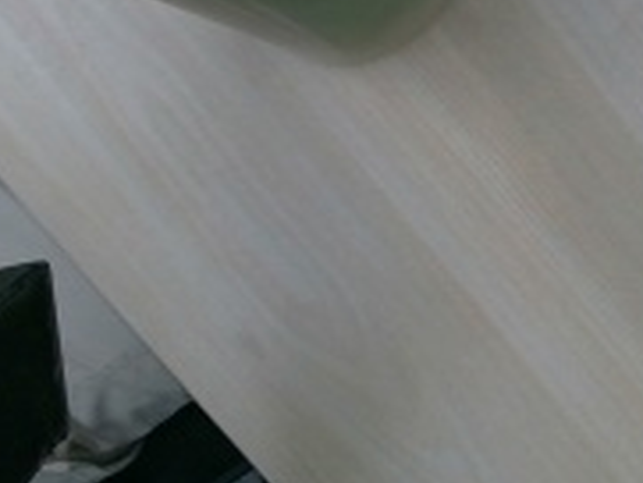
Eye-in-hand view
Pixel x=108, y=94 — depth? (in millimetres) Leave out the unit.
287

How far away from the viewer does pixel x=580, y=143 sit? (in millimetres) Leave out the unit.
267

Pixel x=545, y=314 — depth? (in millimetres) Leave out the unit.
279

